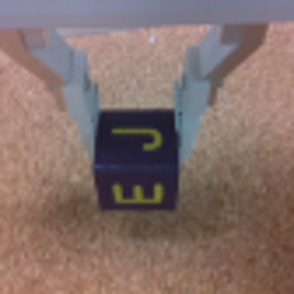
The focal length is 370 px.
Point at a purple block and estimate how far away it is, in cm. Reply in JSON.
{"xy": [138, 155], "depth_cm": 15.8}
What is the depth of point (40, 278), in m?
0.191
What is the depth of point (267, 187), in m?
0.217
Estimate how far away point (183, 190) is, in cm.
22.0
